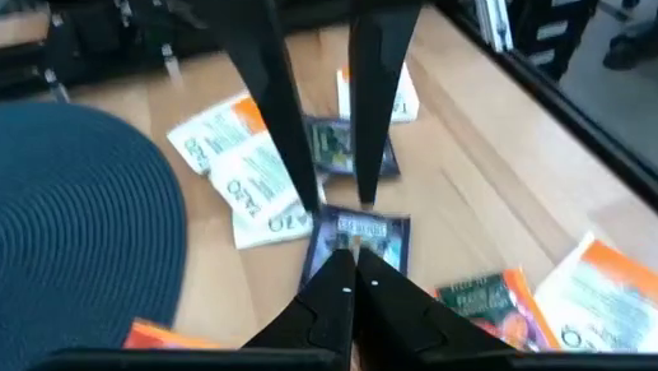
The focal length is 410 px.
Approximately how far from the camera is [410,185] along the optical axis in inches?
12.17

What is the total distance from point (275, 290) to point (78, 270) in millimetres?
133

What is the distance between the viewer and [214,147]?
1.092 ft

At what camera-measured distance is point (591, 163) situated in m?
0.32

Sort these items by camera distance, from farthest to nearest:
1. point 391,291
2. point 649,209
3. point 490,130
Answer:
1. point 490,130
2. point 649,209
3. point 391,291

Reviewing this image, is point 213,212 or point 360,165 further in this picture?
point 213,212

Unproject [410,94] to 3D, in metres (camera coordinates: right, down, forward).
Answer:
(0.071, -0.079, 0.363)

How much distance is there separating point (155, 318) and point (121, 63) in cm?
26.3

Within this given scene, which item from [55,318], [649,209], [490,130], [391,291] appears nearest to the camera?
[391,291]

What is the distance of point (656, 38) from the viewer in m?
1.80

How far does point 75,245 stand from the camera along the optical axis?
27.8 centimetres

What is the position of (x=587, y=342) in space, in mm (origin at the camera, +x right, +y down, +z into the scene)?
(143, 87, 229)

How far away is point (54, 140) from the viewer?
0.34 m

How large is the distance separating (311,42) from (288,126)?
348 millimetres

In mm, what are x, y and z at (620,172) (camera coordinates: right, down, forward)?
(215, -9, 309)

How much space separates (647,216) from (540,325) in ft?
0.41

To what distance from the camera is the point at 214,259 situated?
272 millimetres

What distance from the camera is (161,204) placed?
299mm

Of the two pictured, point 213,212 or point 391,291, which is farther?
point 213,212

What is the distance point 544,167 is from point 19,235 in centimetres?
38.7

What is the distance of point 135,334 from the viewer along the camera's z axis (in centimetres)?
23.1

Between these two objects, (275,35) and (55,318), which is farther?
(55,318)

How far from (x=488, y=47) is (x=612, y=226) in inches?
8.64
